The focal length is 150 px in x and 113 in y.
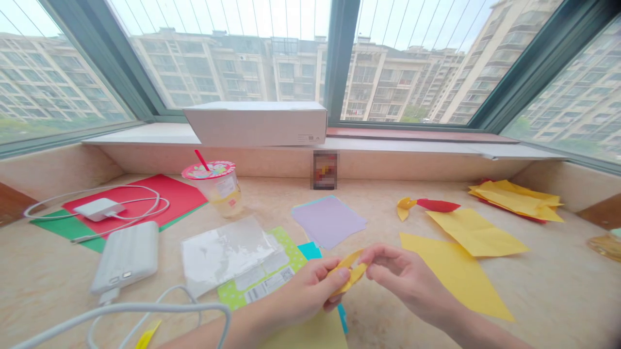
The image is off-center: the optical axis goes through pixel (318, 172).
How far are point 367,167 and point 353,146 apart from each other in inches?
4.72

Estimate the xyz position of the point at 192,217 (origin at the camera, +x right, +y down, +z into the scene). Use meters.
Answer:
(-0.318, 0.152, 0.388)

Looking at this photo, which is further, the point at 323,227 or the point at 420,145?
the point at 420,145

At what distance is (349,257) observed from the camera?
236 mm

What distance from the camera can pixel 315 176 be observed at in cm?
53.5

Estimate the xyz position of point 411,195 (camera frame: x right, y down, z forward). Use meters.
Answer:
(0.316, 0.105, 0.518)

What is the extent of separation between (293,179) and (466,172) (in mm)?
657

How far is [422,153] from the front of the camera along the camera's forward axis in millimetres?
530

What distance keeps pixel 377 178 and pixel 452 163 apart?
27.0 centimetres

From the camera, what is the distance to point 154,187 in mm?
500

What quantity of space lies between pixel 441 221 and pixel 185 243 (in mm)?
609

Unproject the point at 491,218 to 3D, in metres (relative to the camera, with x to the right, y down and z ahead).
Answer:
(0.477, 0.173, 0.422)

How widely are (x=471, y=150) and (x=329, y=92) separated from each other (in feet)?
1.946

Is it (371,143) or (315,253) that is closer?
(315,253)

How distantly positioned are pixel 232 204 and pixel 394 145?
1.838 ft

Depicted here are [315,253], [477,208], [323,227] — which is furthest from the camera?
[477,208]

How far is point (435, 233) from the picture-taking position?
0.370m

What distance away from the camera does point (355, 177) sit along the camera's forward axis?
60.1 cm

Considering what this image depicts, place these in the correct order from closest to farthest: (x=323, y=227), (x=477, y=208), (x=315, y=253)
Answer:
(x=315, y=253) < (x=323, y=227) < (x=477, y=208)

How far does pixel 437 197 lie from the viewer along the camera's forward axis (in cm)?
50.9

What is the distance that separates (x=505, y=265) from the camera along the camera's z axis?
1.020ft

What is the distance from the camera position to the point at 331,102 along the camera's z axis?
63.6 cm
